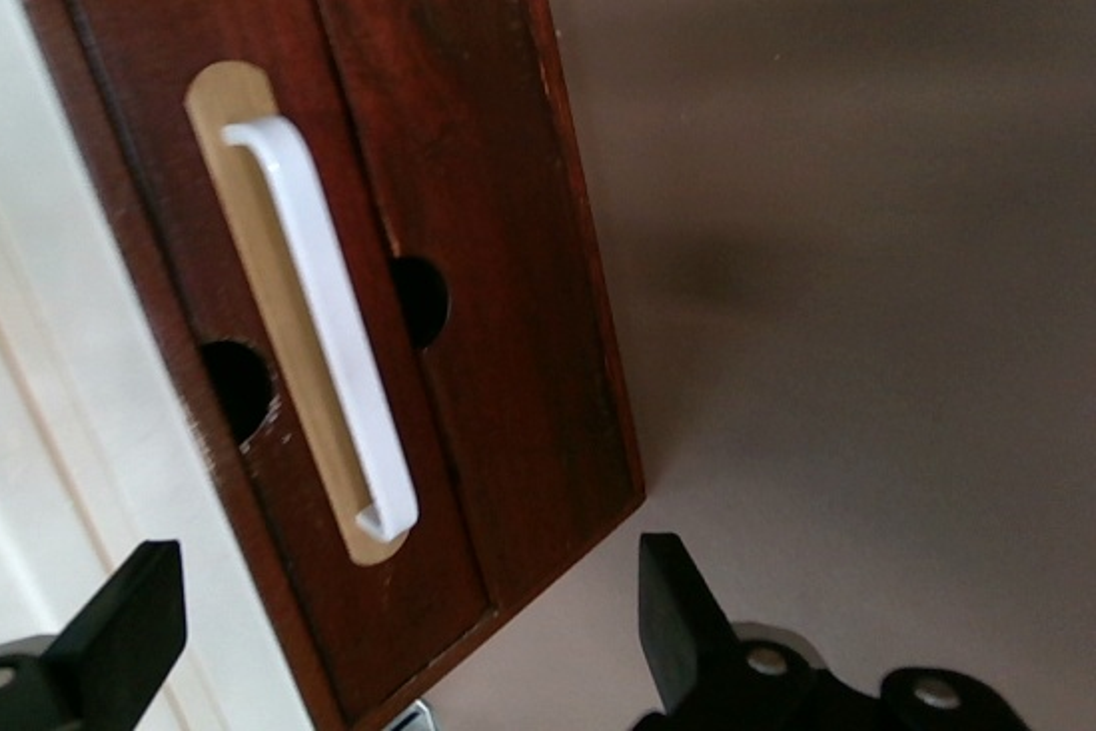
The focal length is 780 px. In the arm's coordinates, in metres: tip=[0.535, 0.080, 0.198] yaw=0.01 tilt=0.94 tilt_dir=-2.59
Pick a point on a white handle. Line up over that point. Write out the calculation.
White handle: pixel (272, 140)
Where the gripper would land: (861, 197)
Offset right in the picture ≈ -0.124 m
Offset up in the picture ≈ 0.029 m
Picture right, in the arm's axes = (cos(yaw), sin(yaw)) = (cos(0.01), sin(0.01)) = (1.000, 0.010)
Picture up, in the arm's axes = (-sin(yaw), cos(yaw)) = (-0.010, 1.000)
Move = offset right · picture right + offset up · picture up = -0.124 · (1.000, 0.010) + 0.029 · (-0.010, 1.000) = (-0.124, 0.028) m
Target = tip + move = (0.535, 0.080) + (-0.124, 0.028) = (0.411, 0.108) m
Length of the move = √((-0.124)² + 0.028²) = 0.127 m
Lined up already (within 0.02 m)? 0.127 ≥ 0.02, so no
